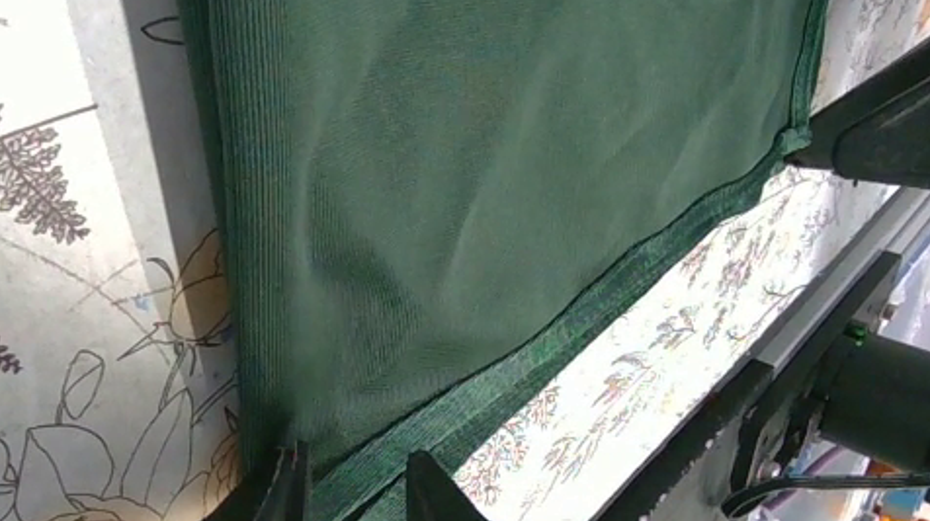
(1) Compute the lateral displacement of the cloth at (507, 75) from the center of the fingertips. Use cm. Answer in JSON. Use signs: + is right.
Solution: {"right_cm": 2.9}
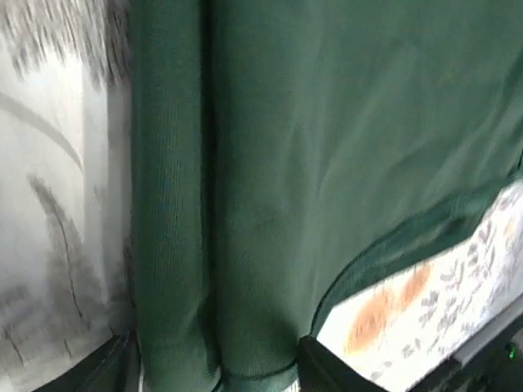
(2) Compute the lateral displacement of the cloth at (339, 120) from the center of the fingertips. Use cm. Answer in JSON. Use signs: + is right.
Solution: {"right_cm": 4.0}
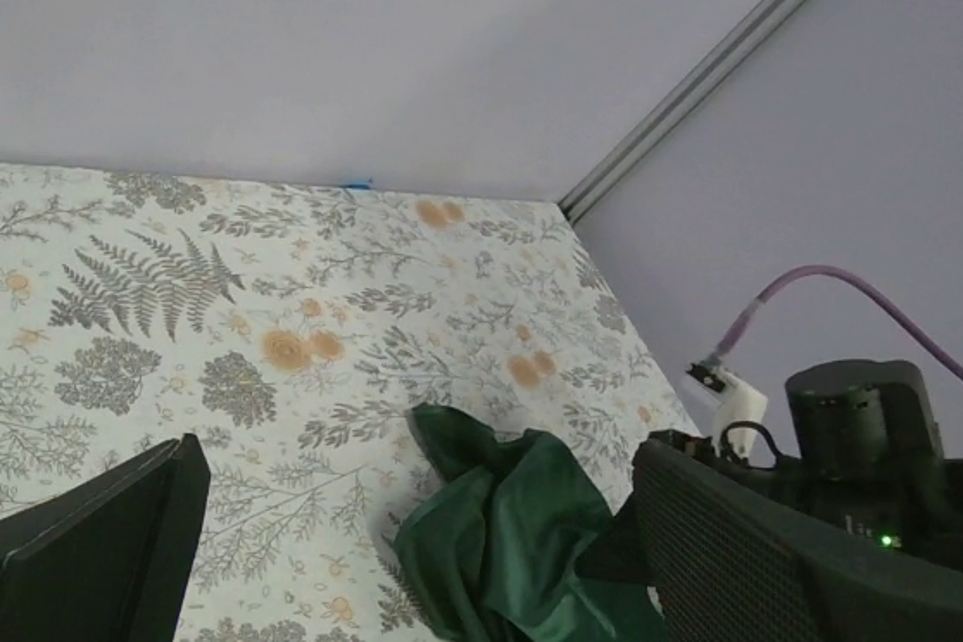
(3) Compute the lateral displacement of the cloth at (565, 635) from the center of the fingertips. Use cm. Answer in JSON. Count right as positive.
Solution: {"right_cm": 9.9}
